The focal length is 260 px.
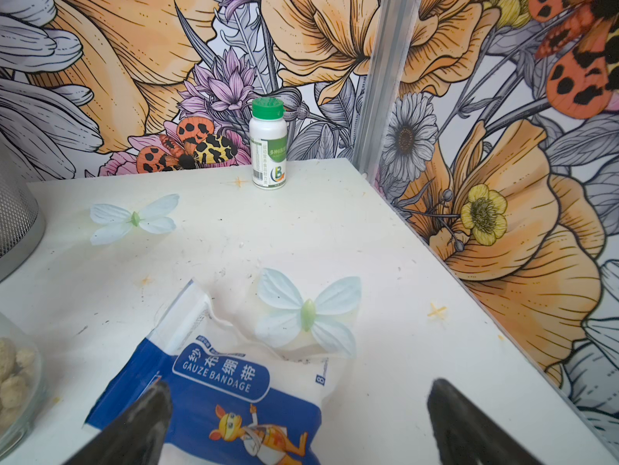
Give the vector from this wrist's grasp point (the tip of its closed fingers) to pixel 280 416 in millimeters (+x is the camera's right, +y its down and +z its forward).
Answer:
(-13, 40, 46)

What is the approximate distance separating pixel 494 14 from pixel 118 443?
40.6 centimetres

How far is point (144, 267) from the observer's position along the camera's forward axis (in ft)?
0.832

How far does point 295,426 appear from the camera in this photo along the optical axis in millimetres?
137

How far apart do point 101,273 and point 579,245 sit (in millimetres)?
436

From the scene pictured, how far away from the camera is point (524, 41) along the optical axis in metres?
0.255

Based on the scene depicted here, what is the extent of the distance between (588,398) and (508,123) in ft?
0.821

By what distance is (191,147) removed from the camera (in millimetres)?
411

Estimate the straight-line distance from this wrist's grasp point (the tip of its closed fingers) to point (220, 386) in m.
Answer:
0.079

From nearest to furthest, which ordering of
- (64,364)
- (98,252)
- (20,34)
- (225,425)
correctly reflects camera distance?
(225,425) < (64,364) < (98,252) < (20,34)

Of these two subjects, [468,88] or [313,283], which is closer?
[313,283]

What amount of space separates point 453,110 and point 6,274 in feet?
1.662

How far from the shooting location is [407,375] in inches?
7.74

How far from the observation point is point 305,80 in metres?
0.409

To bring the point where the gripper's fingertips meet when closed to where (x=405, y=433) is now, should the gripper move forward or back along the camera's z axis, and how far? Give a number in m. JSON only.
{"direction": "forward", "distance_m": 0.075}

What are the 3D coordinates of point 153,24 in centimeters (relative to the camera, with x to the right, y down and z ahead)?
(-18.9, -23.3, 31.5)

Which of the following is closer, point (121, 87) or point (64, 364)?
point (64, 364)

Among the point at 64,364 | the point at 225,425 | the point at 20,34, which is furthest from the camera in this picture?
the point at 20,34

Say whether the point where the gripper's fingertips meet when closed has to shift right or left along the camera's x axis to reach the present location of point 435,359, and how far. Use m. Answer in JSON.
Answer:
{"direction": "right", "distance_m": 0.103}

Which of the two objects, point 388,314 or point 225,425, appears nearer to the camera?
point 225,425

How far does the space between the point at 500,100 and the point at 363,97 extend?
0.222 meters

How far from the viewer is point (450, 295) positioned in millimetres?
257

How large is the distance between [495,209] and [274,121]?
0.903ft

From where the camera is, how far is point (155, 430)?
0.077 metres

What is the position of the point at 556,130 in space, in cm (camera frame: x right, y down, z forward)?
(21.5, -8.2, 23.9)

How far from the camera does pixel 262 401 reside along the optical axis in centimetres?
14.3

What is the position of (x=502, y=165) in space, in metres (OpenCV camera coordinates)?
(0.203, -0.065, 0.284)
